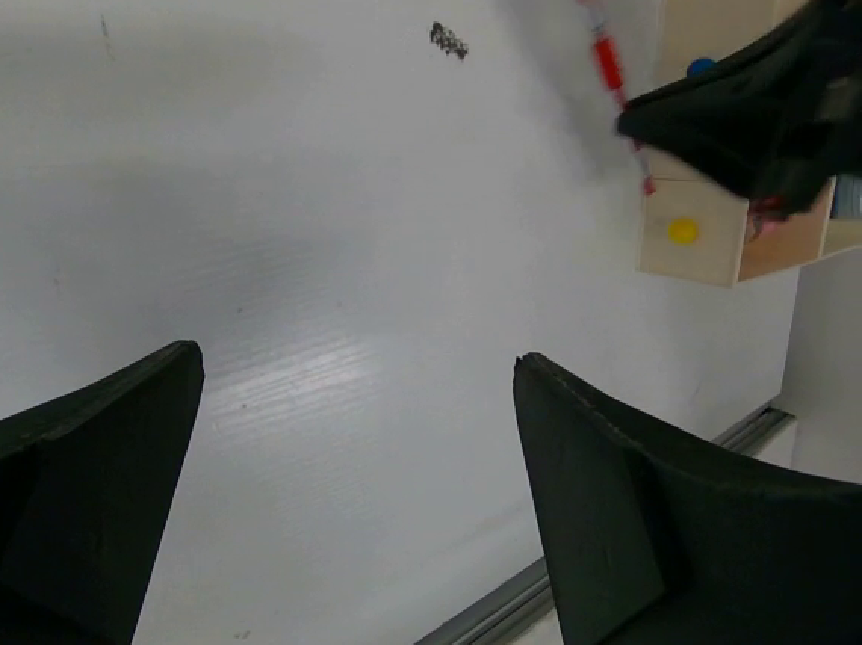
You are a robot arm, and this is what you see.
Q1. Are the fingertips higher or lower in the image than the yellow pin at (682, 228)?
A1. Lower.

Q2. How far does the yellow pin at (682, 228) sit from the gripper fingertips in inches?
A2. Roughly 14.6 in.

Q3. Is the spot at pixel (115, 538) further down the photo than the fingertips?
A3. Yes.

